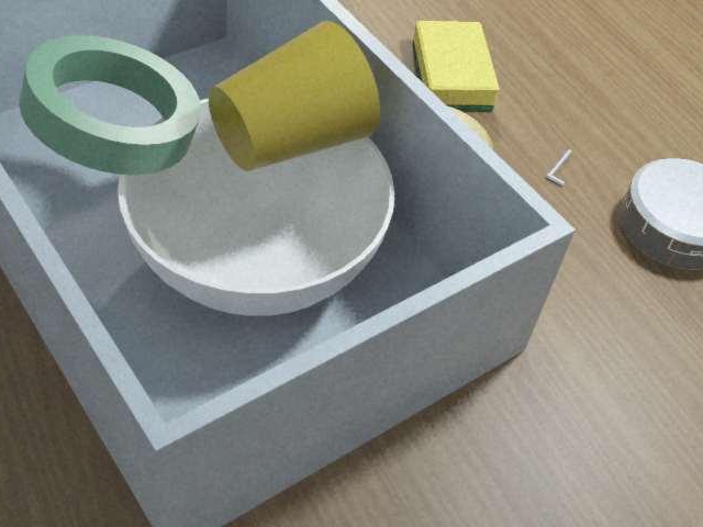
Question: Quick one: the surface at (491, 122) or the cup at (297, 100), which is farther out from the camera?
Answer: surface at (491, 122)

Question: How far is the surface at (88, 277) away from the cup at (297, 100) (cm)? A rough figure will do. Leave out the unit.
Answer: 19

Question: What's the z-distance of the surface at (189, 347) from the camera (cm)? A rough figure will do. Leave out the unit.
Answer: 60

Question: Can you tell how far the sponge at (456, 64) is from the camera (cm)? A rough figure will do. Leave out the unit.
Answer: 77

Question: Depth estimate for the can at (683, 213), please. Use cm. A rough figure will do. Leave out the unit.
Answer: 67

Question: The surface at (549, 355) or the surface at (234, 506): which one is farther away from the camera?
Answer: surface at (549, 355)

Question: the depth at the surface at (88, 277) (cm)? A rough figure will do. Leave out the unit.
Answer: 63

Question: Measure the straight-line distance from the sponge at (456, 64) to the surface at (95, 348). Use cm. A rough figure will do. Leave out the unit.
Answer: 42

